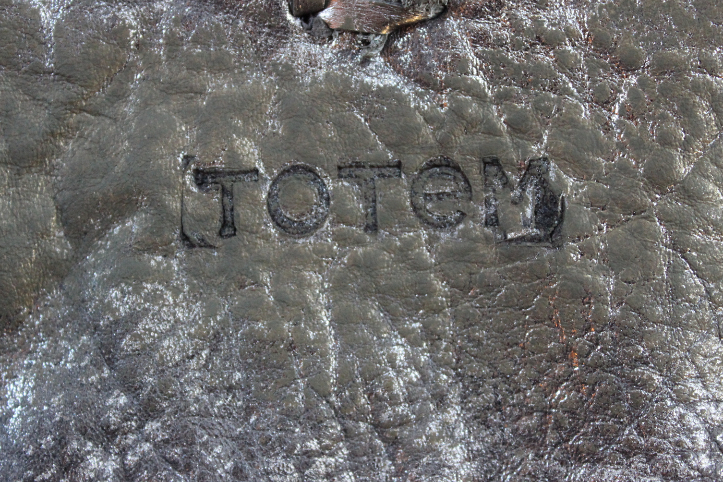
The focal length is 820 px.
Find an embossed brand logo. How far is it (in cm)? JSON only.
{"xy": [427, 197], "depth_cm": 7.0}
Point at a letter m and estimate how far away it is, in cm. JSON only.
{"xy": [523, 203], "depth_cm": 6.9}
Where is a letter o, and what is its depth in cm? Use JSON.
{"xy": [315, 210], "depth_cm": 6.9}
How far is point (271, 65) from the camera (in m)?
0.070
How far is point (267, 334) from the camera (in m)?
0.069
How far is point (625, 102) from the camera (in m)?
0.070
